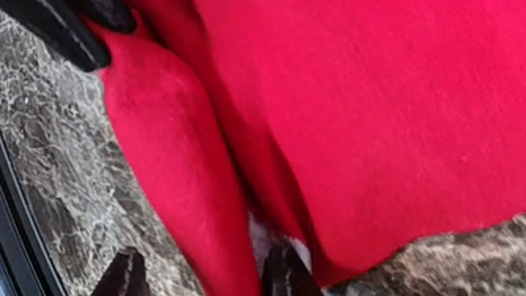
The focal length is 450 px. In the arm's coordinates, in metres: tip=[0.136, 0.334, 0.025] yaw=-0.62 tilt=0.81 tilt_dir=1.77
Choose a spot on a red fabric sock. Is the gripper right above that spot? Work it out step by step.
Red fabric sock: pixel (383, 55)
Spot straight below the gripper: (208, 273)
Offset right in the picture ≈ 0.028 m
Offset up in the picture ≈ 0.040 m
Picture right, in the arm's axes = (cos(yaw), sin(yaw)) = (cos(-0.62), sin(-0.62)) = (0.814, -0.581)
Picture up, in the arm's axes = (-sin(yaw), cos(yaw)) = (0.581, 0.814)
Move = offset right × picture right + offset up × picture up = 0.028 × (0.814, -0.581) + 0.040 × (0.581, 0.814) = (0.046, 0.016) m
New position = tip + move = (0.136, 0.334) + (0.046, 0.016) = (0.182, 0.350) m
Length of the move = √(0.046² + 0.016²) = 0.049 m
Lined up (within 0.02 m)? 0.049 ≥ 0.02, so no
